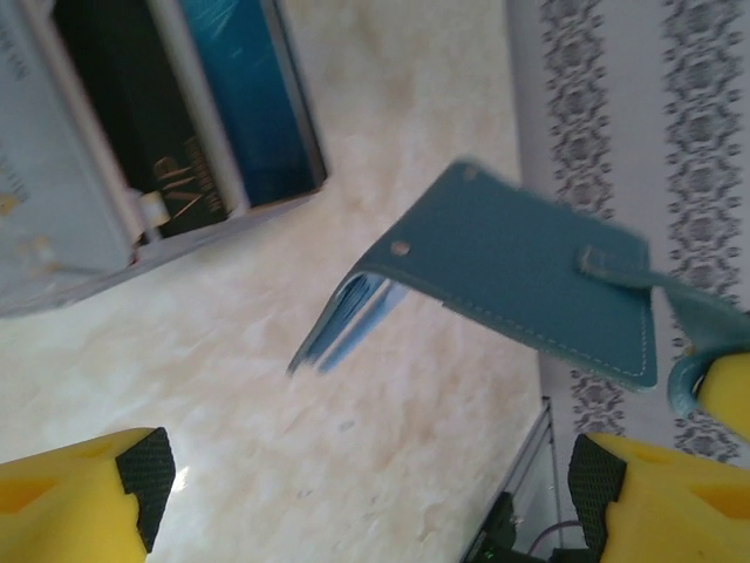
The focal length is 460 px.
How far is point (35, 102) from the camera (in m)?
0.126
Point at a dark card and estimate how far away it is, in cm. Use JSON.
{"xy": [141, 129], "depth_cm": 14.7}
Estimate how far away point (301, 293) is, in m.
0.281
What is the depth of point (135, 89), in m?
0.143
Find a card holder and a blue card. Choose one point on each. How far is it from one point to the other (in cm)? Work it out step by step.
Card holder: pixel (527, 276), depth ≈ 15.4 cm
Blue card: pixel (252, 106), depth ≈ 16.7 cm
Offset in the image plane ≈ 11.4 cm
Depth offset = 16.7 - 15.4 = 1.3 cm
Distance = sqrt(offset in the image plane^2 + depth offset^2) = sqrt(11.4^2 + 1.3^2) = 11.5 cm
